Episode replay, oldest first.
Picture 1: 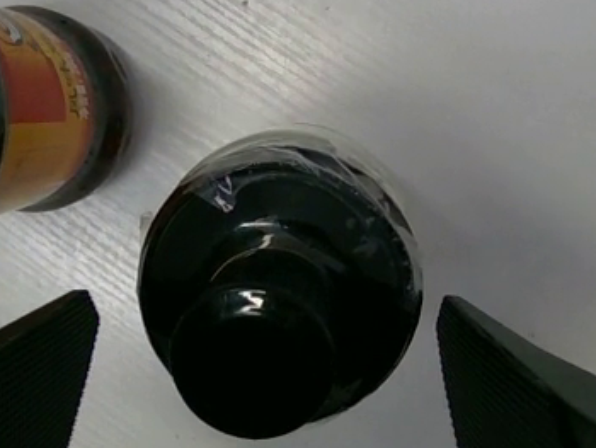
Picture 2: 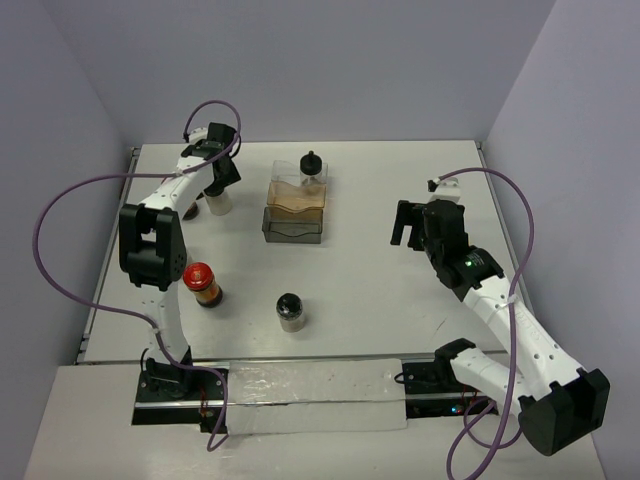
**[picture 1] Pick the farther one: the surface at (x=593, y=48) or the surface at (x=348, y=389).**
surface at (x=593, y=48)

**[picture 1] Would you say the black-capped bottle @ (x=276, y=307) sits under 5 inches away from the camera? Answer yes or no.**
Yes

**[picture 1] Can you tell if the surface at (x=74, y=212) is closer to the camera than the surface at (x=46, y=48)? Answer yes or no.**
No

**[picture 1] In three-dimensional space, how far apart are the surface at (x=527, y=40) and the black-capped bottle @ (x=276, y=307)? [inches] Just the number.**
6.2

